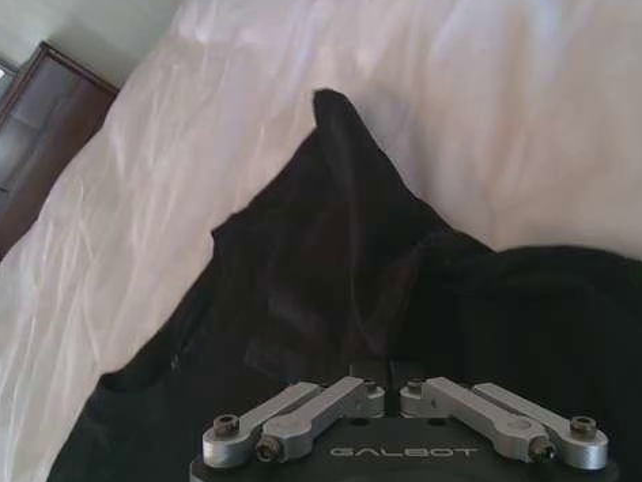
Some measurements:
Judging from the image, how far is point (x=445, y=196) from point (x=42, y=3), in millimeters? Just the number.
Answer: 3419
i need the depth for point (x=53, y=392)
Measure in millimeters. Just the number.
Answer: 611
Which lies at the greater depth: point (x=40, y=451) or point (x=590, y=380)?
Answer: point (x=40, y=451)
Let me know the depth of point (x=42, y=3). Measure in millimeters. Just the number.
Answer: 3035
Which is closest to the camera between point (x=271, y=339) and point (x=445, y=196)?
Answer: point (x=445, y=196)
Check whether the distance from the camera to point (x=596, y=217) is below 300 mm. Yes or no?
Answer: Yes.
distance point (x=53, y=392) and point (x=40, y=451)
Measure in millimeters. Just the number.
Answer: 81
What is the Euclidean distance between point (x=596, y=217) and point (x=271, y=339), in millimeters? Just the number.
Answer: 212
